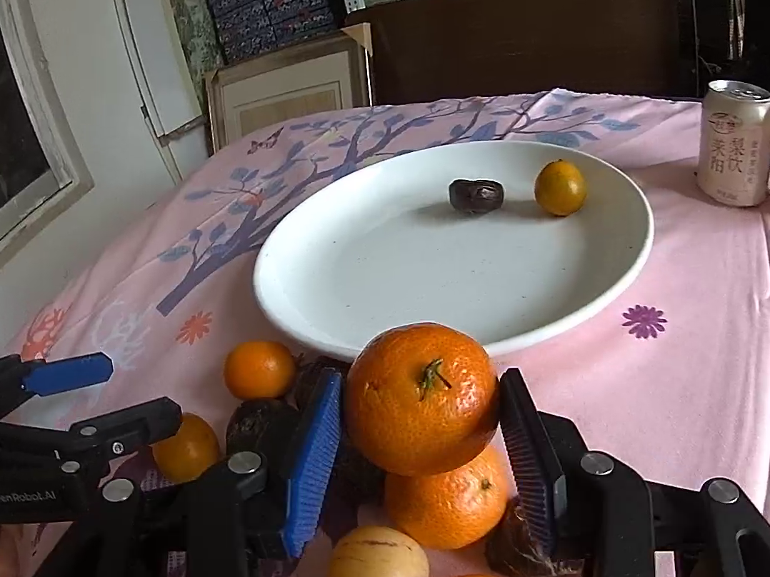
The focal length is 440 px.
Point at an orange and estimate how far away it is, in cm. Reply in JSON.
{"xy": [421, 399], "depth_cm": 10.6}
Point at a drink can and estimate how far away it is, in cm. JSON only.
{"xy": [739, 122], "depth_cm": 24.2}
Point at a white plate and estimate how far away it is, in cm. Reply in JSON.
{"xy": [374, 254], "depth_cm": 31.2}
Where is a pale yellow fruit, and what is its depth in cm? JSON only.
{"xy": [378, 570], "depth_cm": 11.4}
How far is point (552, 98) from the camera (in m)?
0.512
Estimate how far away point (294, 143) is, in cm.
56.7
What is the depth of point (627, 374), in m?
0.197
